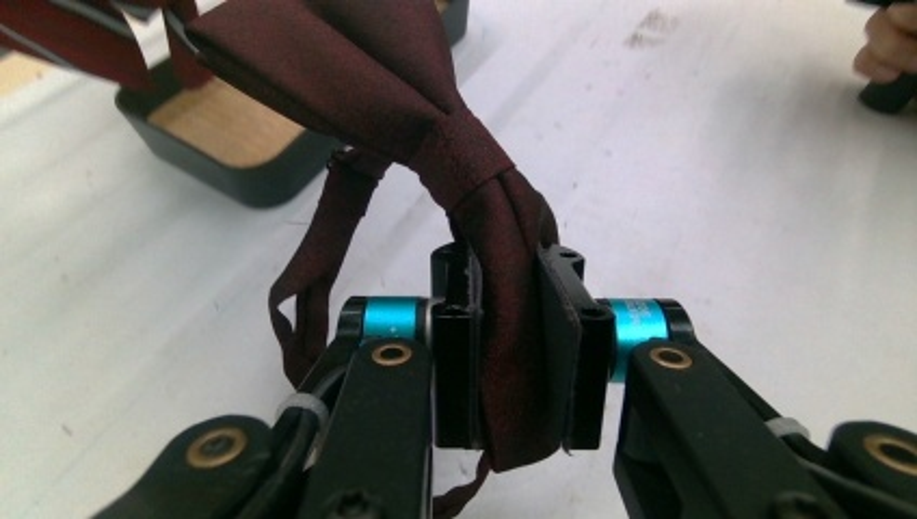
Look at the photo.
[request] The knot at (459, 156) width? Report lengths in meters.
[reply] 0.015 m
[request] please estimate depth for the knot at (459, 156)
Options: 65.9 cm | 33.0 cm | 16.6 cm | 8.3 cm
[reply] 8.3 cm
